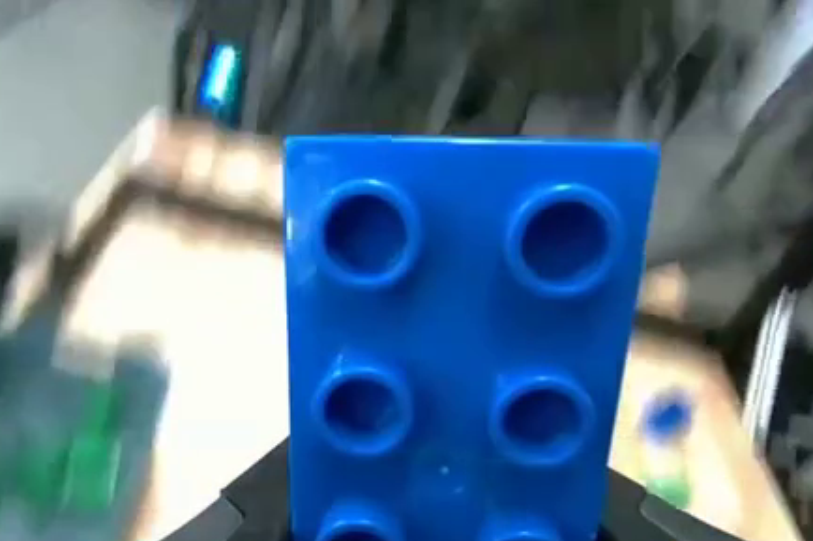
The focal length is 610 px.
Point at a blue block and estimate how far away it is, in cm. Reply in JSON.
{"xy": [465, 244], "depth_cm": 5.6}
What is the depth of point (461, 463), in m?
0.06
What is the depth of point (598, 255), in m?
0.06
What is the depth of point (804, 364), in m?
0.75
